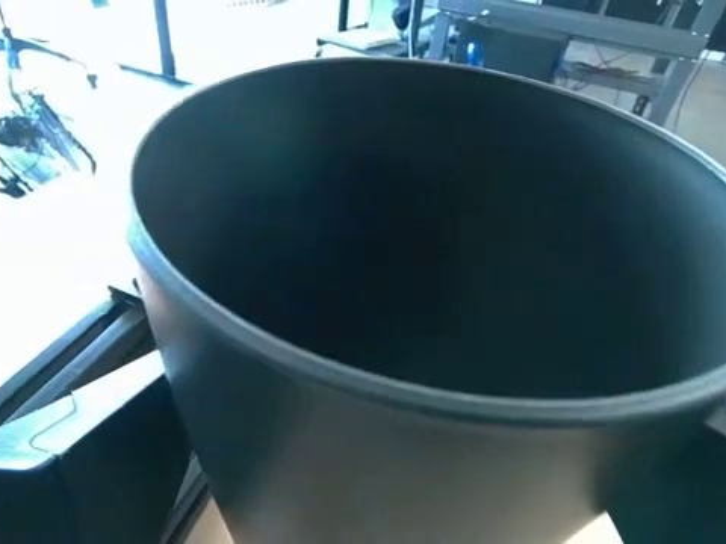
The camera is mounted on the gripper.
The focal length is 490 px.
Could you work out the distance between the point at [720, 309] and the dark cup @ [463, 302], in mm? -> 59 millimetres.
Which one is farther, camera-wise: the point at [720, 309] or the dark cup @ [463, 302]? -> The dark cup @ [463, 302].
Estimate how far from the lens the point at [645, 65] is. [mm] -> 2439 millimetres.
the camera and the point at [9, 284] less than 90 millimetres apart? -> No.
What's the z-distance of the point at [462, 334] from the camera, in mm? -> 128 millimetres.
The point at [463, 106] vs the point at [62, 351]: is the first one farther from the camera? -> No.
